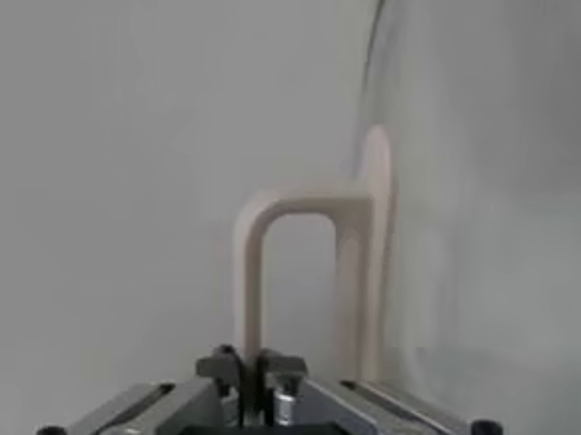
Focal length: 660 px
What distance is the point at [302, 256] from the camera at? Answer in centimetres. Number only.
57.3
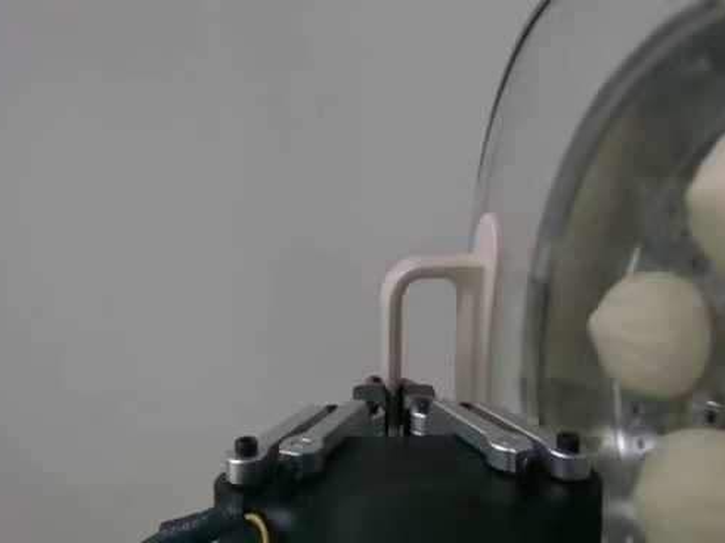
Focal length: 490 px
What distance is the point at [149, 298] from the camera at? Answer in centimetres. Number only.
56.4
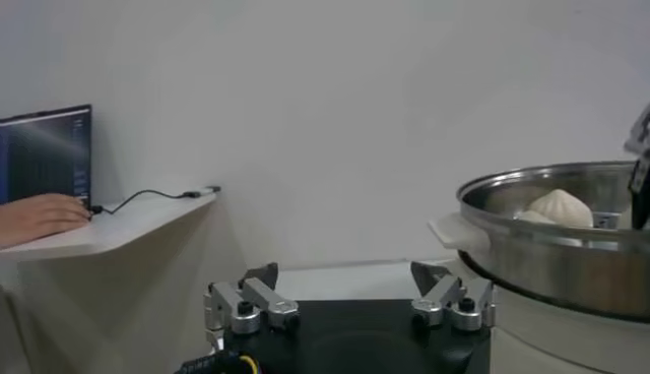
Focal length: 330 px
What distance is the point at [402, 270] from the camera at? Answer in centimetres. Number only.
69.7
